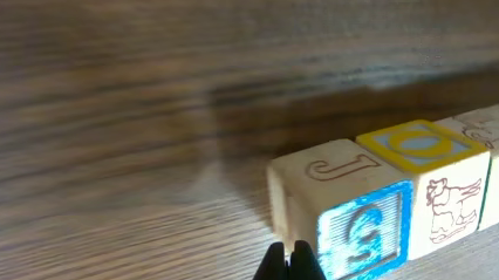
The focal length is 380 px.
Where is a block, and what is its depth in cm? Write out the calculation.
Pixel: (444, 159)
Endpoints: (412, 122), (463, 237)
Span in the image = sqrt((463 - 412)^2 + (237 - 122)^2) = 126 px
True span ≈ 4.0 cm
Depth = focal length * true span / span in the image = 380 * 4.0 / 126 = 12.1 cm
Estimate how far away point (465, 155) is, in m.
0.114
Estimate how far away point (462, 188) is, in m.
0.114
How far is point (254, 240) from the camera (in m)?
0.124
